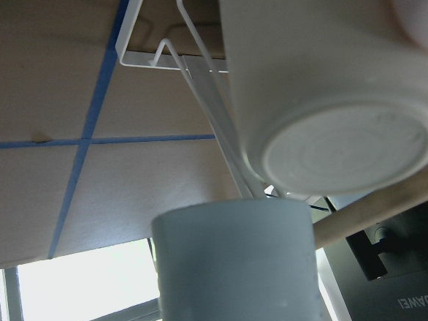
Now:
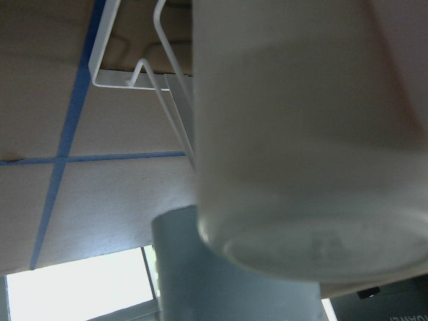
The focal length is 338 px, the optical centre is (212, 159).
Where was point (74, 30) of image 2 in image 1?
[105, 12]
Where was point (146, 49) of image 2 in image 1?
[167, 31]
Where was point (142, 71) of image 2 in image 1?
[164, 51]
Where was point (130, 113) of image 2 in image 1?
[150, 95]
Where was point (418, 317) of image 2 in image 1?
[426, 297]
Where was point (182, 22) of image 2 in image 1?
[201, 4]
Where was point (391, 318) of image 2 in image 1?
[399, 300]
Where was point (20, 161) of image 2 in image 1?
[48, 142]
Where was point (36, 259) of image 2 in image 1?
[54, 247]
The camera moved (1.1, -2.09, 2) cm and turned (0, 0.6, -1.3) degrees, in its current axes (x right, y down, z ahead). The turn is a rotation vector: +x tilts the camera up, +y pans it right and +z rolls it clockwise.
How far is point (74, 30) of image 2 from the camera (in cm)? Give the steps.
In image 1: (105, 12)
Lens distortion: small
With the camera's turn undone = (105, 12) rotated by (0, -0.6, 1.3) degrees = (104, 9)
Parallax in x = 104 - 74 = 30 px
Pixels from centre = 104 - 212 = -108 px
Depth = (focal length · move right - pixels from centre · move ahead) / parallax = (338 · 1.1 - (-108) · 2) / 30 = (371.8 - (-216)) / 30 = 587.8 / 30 = 19.6 cm
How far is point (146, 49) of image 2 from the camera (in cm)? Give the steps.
In image 1: (167, 31)
Lens distortion: small
With the camera's turn undone = (167, 31) rotated by (0, -0.6, 1.3) degrees = (166, 30)
Parallax in x = 166 - 146 = 20 px
Pixels from centre = 166 - 212 = -46 px
Depth = (focal length · move right - pixels from centre · move ahead) / parallax = (338 · 1.1 - (-46) · 2) / 20 = (371.8 - (-92)) / 20 = 463.8 / 20 = 23.2 cm
